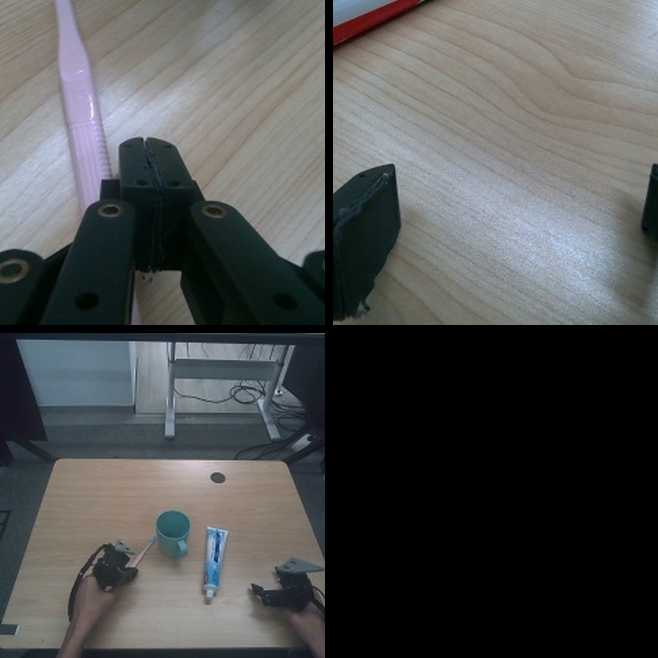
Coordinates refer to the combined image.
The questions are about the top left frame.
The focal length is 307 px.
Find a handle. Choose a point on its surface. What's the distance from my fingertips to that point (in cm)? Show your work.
Where the fingertips would meet: pixel (138, 155), depth ~ 10.8 cm
Handle: pixel (82, 132), depth ~ 11.4 cm
Forward = object depth - fingertip depth = 11.4 - 10.8 = 0.6 cm
Right of the fingertips ~ -2.1 cm
Down from the fingertips ~ -0.9 cm
Distance = sqrt(forward**2 + right**2 + down**2) = sqrt(0.6**2 + (-2.1)**2 + (-0.9)**2) = 2.4 cm
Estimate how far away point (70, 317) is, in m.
0.048
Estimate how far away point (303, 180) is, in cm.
12.4
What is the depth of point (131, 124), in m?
0.119
